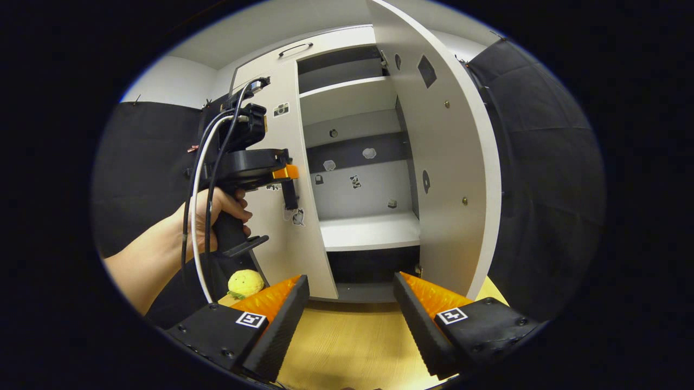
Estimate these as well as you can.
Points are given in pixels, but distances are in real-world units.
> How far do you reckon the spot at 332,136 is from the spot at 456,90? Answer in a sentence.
I'd say 592mm.
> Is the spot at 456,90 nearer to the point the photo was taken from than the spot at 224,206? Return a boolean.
True
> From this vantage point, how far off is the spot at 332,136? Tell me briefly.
Estimated at 632mm.
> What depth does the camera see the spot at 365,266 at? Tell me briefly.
Roughly 638mm from the viewpoint.
